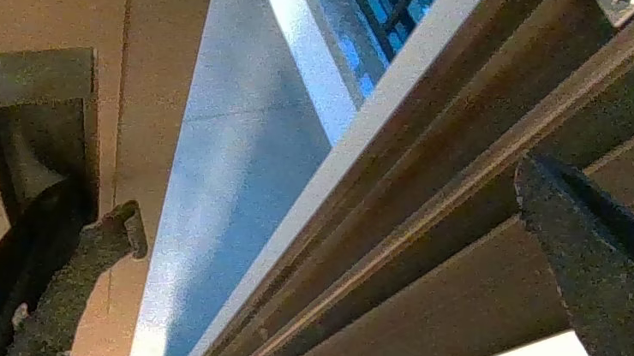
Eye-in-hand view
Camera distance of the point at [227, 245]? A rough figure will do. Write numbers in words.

Four feet

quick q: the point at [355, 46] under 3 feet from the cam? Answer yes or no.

No

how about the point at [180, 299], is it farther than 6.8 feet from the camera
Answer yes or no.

No

